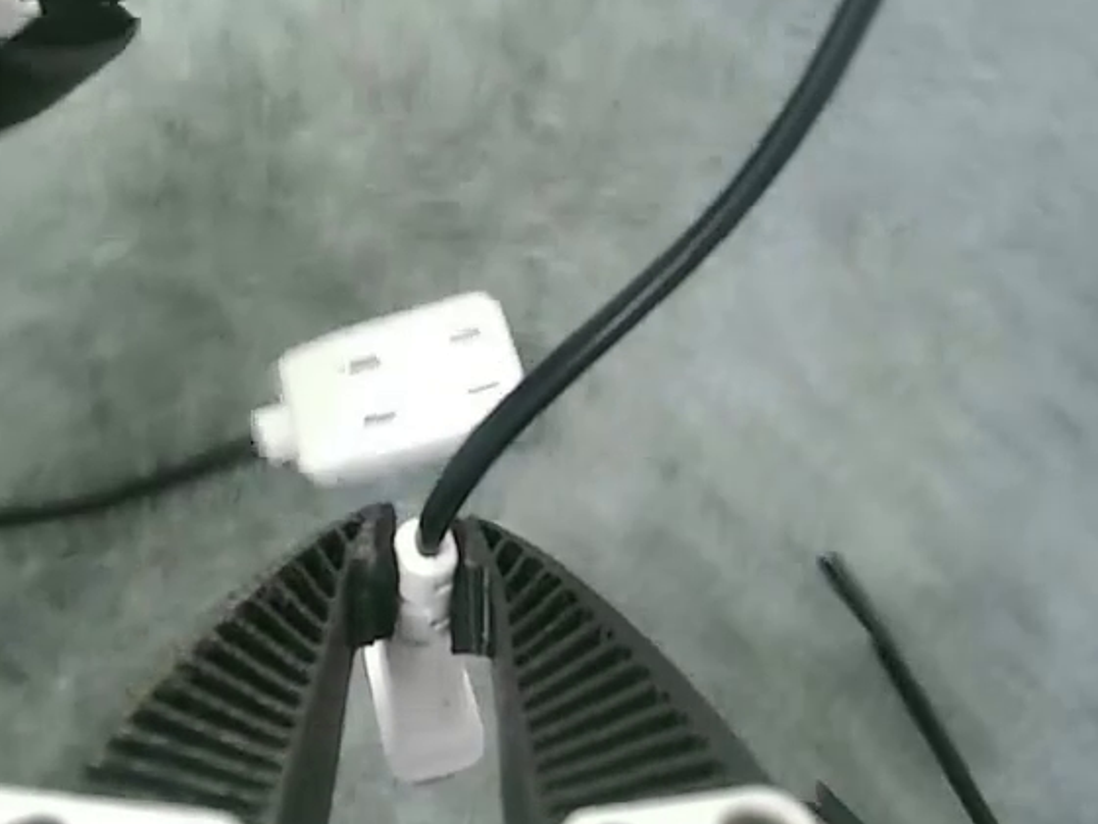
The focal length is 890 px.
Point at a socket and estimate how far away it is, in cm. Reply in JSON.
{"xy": [399, 389], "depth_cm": 19.2}
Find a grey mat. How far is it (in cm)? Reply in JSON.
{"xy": [904, 513], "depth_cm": 21.3}
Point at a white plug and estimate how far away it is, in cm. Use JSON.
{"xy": [424, 707], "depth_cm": 14.0}
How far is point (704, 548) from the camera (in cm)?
20.4
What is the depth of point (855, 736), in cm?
19.5
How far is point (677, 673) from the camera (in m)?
0.095
